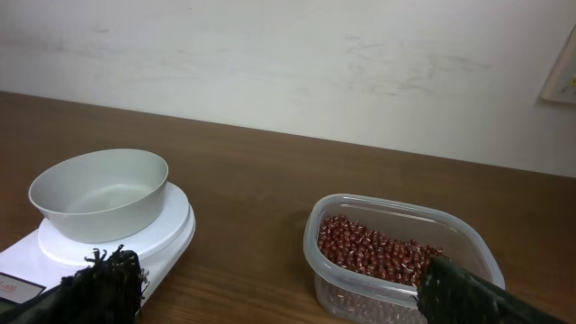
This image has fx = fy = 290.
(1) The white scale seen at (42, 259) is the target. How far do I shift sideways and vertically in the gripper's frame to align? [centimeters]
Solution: Go 22.9 cm to the left and 12.6 cm down.
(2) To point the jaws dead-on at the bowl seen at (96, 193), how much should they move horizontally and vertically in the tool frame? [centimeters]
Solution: The alignment correction needed for the bowl seen at (96, 193) in the gripper's own frame is 21.8 cm to the left and 10.1 cm down.
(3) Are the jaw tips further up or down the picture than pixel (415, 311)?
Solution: In the picture, the jaw tips appear further up.
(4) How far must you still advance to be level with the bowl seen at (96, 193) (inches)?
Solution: Around 8.4 in to go.
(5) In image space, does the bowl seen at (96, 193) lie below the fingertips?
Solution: No.
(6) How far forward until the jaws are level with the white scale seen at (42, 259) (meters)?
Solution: Looks like 0.136 m.
